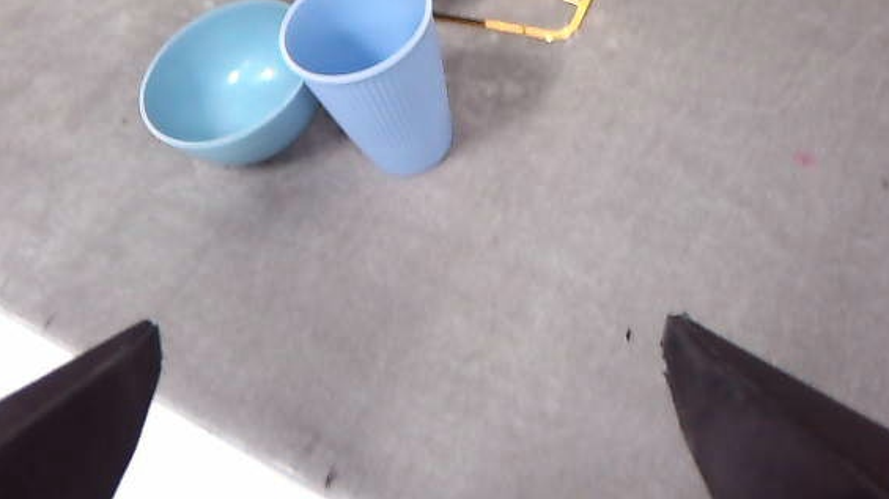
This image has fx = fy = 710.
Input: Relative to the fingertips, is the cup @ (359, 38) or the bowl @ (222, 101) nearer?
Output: cup
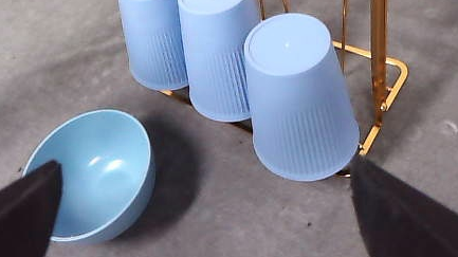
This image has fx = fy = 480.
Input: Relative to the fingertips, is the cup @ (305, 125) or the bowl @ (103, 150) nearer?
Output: cup
